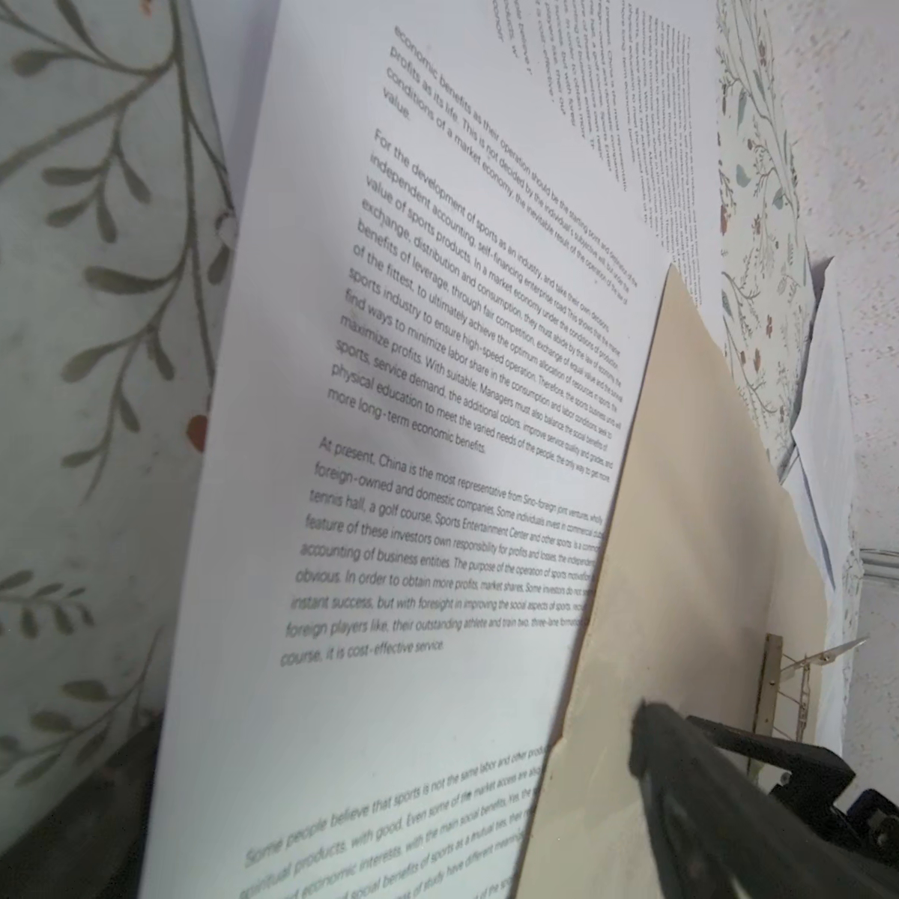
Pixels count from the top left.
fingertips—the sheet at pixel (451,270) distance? Roughly 11.0 centimetres.
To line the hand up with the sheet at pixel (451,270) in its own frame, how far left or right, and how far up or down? Right: 1.0 centimetres; up: 6.6 centimetres.
